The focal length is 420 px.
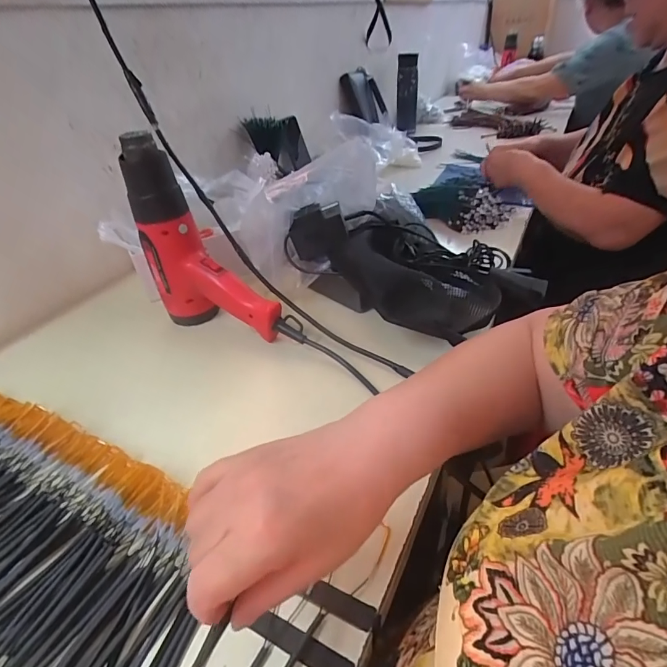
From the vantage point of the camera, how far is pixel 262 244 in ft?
1.965

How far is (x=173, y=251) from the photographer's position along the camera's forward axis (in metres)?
0.519

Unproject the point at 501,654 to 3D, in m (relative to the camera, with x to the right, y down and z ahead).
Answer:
(0.073, 0.140, 0.181)

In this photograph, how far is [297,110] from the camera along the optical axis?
4.679 feet

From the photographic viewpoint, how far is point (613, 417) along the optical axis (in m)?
0.214

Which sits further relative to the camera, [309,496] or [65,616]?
[65,616]

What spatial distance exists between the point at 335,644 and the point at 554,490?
0.171m

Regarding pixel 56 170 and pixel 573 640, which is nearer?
pixel 573 640

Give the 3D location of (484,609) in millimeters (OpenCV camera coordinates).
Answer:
(71, 130, 196)

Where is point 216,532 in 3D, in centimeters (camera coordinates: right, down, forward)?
(-5.7, 9.8, 20.5)

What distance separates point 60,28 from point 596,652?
79.6cm

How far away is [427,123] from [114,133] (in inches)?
47.53

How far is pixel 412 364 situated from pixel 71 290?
1.732 feet

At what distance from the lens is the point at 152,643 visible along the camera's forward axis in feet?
0.894

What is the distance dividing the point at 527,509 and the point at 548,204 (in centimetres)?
59.6

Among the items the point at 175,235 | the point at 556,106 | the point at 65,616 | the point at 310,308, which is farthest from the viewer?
the point at 556,106

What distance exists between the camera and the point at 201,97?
32.10 inches

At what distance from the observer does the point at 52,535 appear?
338 millimetres

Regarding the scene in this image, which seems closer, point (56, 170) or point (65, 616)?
point (65, 616)

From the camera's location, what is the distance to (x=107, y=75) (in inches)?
23.35

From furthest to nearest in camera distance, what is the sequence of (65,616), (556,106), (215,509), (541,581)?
(556,106)
(65,616)
(215,509)
(541,581)

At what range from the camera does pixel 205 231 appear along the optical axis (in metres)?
0.704

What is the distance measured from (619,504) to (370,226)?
48.9cm
